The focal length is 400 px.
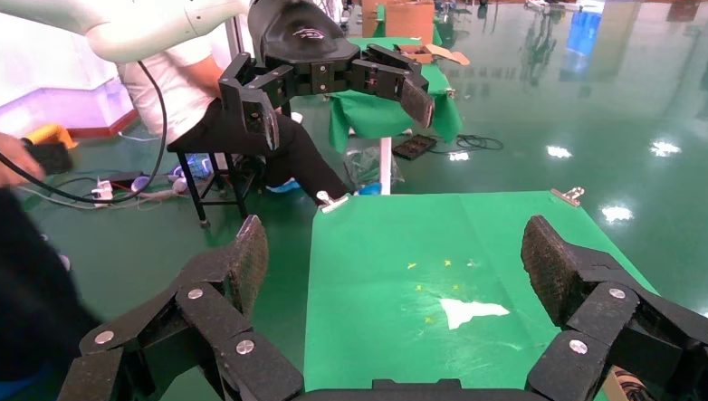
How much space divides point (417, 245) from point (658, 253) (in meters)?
1.669

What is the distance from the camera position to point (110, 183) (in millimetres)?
2353

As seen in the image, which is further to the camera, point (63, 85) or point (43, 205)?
point (63, 85)

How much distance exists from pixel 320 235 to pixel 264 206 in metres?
1.435

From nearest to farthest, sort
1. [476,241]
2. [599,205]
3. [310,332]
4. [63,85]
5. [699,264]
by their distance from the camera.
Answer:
[310,332]
[476,241]
[699,264]
[599,205]
[63,85]

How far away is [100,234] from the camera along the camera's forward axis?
6.584 ft

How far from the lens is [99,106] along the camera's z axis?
2.813m

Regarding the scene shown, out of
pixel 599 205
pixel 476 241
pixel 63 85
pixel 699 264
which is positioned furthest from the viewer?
pixel 63 85

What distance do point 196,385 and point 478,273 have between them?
1.086 m

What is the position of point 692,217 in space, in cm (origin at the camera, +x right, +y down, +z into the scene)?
(178.1, 9.1, 199.5)

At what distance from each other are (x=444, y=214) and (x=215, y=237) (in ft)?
4.697

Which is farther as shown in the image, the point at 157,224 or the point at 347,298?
the point at 157,224

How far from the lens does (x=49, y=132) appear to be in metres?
2.697

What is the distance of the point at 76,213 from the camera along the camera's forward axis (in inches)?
85.40

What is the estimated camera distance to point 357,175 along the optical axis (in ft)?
7.849

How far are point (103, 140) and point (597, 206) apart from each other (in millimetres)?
3297

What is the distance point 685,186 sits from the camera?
2225 mm

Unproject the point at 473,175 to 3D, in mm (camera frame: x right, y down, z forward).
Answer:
(748, -158, 2431)

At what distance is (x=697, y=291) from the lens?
62.90 inches

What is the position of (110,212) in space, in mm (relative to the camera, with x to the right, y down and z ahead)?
(-1315, 64, 2172)

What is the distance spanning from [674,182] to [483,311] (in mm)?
2395

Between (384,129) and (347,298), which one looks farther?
(384,129)

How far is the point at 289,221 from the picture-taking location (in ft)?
6.740
